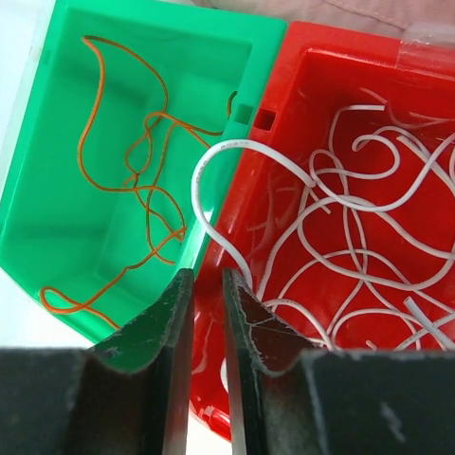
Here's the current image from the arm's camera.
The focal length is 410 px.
- To reach the bright green tray at (69, 229), which is stationary, would the red tray at (335, 61) move closer to the camera or farther from the camera?
- farther
- Should the red tray at (335, 61) go left or right if it is to be horizontally centred in this photo?
- left
- If the robot picked up the red tray at (335, 61), which horizontal direction would it need to carry it to reach the bright green tray at (69, 229)?
- left
